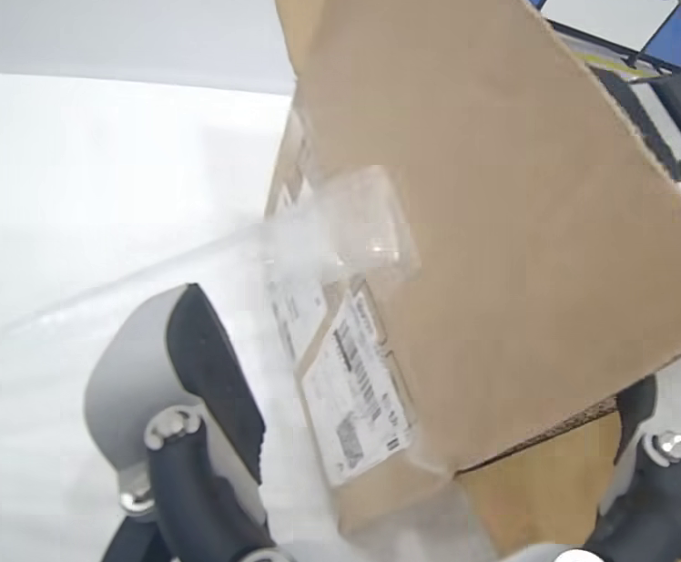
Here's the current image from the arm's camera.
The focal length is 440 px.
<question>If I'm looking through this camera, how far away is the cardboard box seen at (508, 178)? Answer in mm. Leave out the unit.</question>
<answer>118</answer>
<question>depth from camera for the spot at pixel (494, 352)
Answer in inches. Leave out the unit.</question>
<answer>5.0</answer>
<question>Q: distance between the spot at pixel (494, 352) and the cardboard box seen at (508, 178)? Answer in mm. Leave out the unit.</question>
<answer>52</answer>
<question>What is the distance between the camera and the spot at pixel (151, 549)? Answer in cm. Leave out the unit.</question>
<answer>8.0</answer>
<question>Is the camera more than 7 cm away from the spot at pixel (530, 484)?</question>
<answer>yes</answer>
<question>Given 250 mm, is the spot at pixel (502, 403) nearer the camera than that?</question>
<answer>yes</answer>
